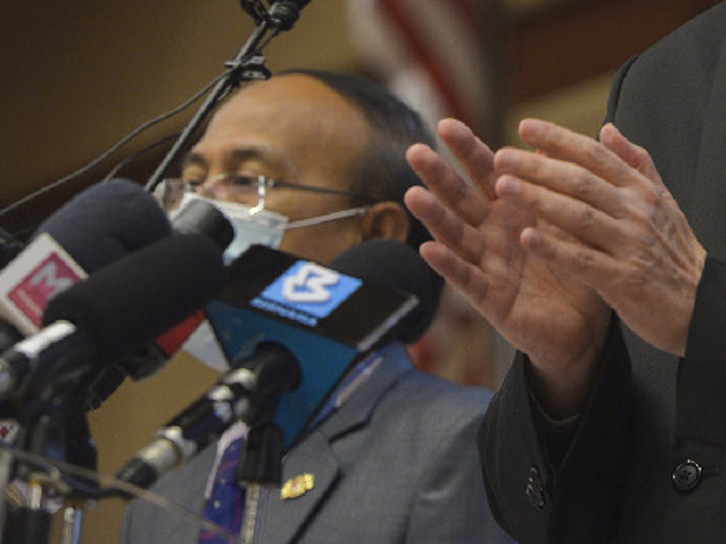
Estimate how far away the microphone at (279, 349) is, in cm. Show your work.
Opposite edges: (382, 240), (148, 489)
True size across the line of sight ≈ 20.9 cm
Size in pixels = √((382 - 148)² + (489 - 240)²) = 342 px
Focal length ≈ 9140 px
Depth = focal length × true size / size in pixels = 9140 × 20.9 / 342 = 558.6 cm
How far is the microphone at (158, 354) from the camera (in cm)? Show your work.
Opposite edges: (195, 198), (96, 408)
True size across the line of sight ≈ 14.3 cm
Size in pixels = √((195 - 96)² + (408 - 198)²) = 232 px
Depth = focal length × true size / size in pixels = 9140 × 14.3 / 232 = 563.4 cm
